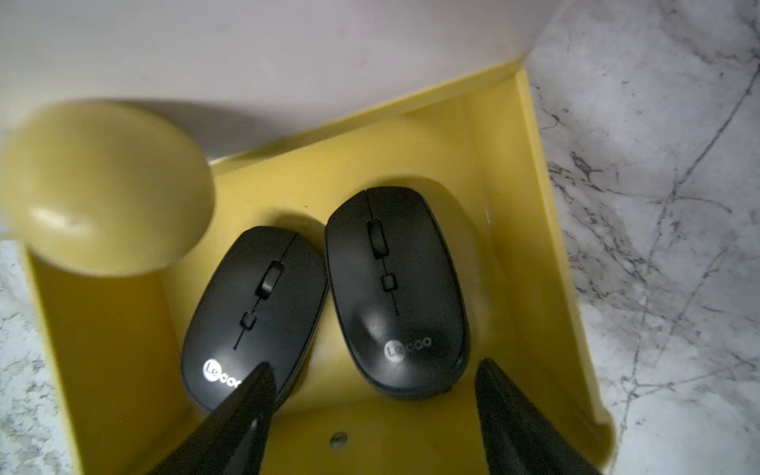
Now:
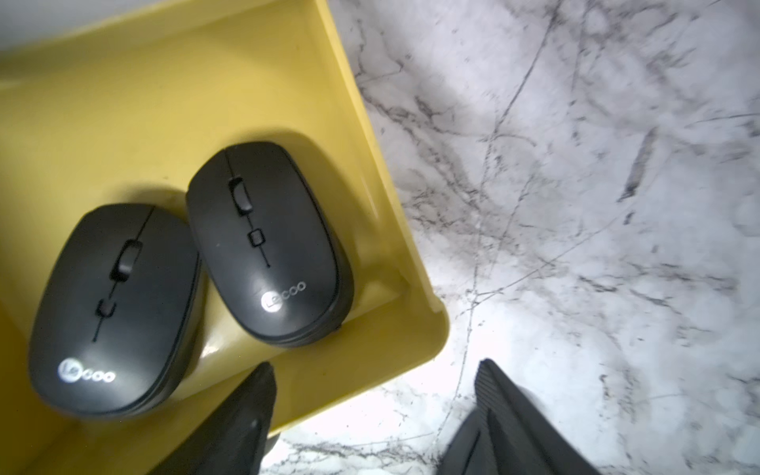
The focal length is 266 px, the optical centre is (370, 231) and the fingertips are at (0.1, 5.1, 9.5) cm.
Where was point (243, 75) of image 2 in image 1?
[394, 128]
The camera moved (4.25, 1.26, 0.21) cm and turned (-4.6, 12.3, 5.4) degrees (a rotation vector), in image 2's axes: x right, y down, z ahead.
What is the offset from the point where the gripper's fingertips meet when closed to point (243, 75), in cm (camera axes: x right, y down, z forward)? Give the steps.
In image 1: (394, 128)
Lens distortion: small
Without the rotation = (394, 128) rotated by (4.6, -12.3, -5.4) degrees = (325, 102)
Disparity in x = 325 − 243 = 82 px
Pixels from centre = 325 − 370 = -45 px
Depth = (focal length × move right − pixels from centre × move ahead) ÷ disparity = (266 × 4.25 − (-45) × 0.21) ÷ 82 = (1130.5 − (-9.45)) ÷ 82 = 1139.95 ÷ 82 = 13.9 cm
Right of the camera ≈ -6.7 cm
Down from the camera ≈ -7.6 cm
From the fingertips = (right, down, depth) − fingertips = (-6.7, -7.6, 13.9) − (0.1, 5.1, 9.5) = (-6.8, -12.7, 4.4) cm
If I closed now, would that point be between the fingertips? no
